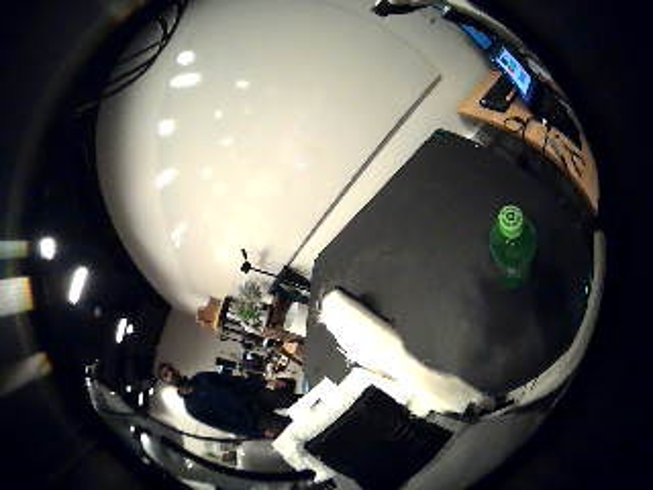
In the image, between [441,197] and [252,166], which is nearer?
[441,197]

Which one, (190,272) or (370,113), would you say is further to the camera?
(190,272)

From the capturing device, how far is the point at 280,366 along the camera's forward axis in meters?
2.734

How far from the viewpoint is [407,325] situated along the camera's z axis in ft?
1.219

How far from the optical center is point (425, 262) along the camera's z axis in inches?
16.15

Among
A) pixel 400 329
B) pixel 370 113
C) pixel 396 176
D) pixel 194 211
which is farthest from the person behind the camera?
pixel 194 211

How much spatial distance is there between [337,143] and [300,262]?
1.012m

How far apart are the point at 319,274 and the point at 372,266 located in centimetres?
50.9

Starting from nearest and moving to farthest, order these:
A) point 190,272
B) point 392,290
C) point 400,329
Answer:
point 400,329 → point 392,290 → point 190,272

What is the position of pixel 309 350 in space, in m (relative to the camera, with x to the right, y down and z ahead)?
(-0.074, 0.574, 0.728)

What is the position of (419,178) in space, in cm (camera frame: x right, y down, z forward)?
(40.6, -26.8, 56.8)

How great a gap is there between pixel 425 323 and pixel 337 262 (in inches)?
24.12

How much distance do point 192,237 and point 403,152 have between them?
185.1 cm

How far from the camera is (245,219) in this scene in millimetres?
1087

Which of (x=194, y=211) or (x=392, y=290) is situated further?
(x=194, y=211)

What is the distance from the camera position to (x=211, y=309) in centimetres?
205.0

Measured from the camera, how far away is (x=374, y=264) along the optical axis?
0.619 meters

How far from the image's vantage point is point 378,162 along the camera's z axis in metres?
0.738

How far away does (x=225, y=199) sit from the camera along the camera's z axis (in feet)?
3.182

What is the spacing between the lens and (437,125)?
533mm

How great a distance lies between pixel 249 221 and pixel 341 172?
29.31 inches

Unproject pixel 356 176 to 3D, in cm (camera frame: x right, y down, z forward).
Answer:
(18.5, -36.9, 83.3)

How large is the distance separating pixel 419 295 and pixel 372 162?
2.198 feet
